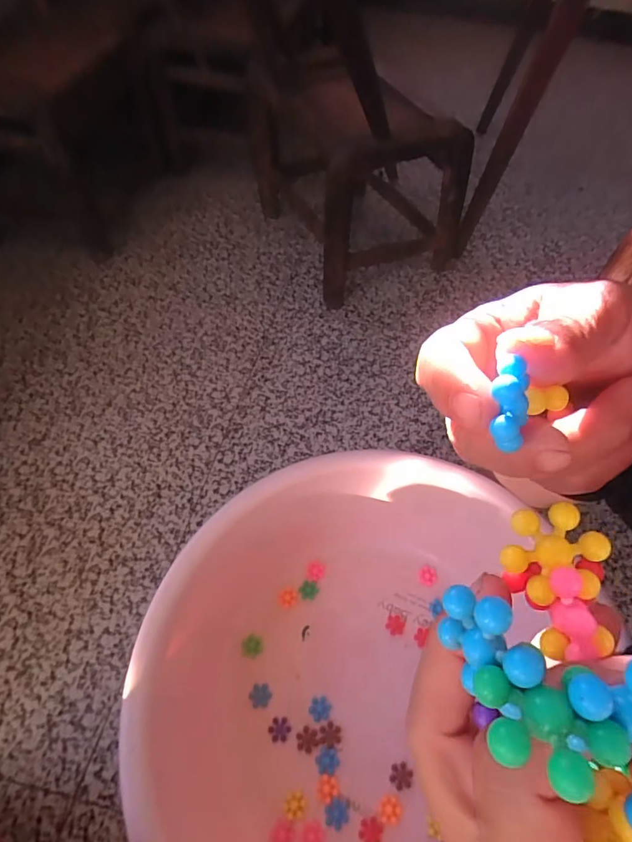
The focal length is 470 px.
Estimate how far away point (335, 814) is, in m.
0.514
